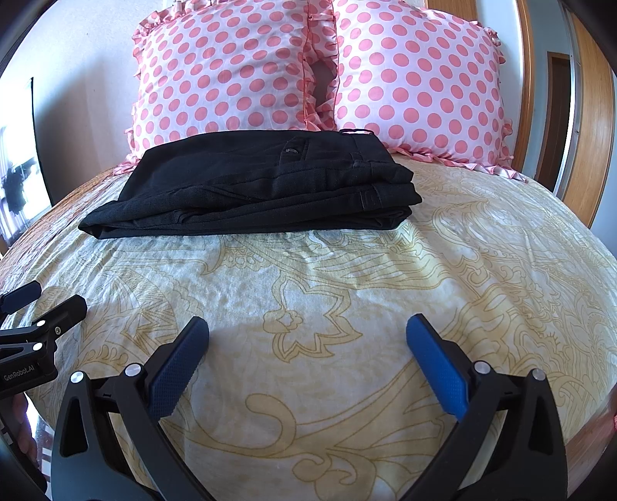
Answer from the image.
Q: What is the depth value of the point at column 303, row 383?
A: 9.0 centimetres
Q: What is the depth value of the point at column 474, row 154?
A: 34.5 centimetres
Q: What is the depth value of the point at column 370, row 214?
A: 17.6 centimetres
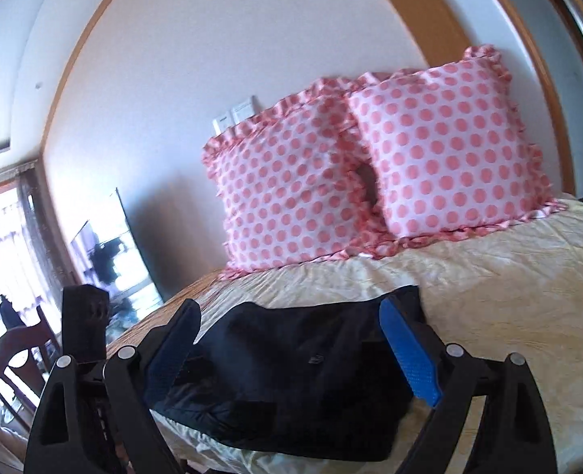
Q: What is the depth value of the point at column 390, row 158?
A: 47.5 centimetres
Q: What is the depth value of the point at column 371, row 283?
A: 40.1 centimetres
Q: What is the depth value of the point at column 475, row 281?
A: 27.6 centimetres
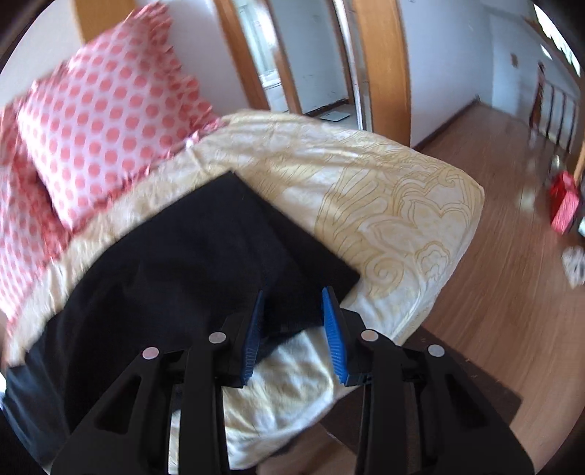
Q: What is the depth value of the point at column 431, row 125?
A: 136.2 centimetres
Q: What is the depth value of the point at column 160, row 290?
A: 15.3 centimetres
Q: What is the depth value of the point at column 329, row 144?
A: 25.1 centimetres
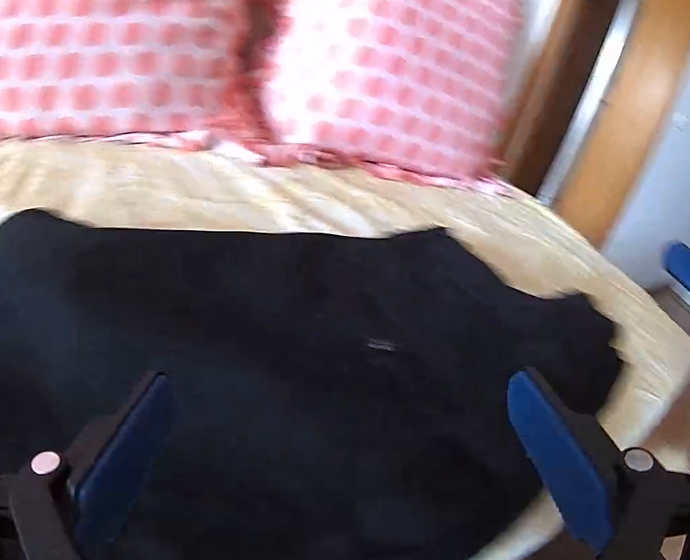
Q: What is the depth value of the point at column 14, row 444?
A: 12.7 centimetres
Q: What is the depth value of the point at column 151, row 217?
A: 31.2 centimetres
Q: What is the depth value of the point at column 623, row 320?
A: 43.6 centimetres
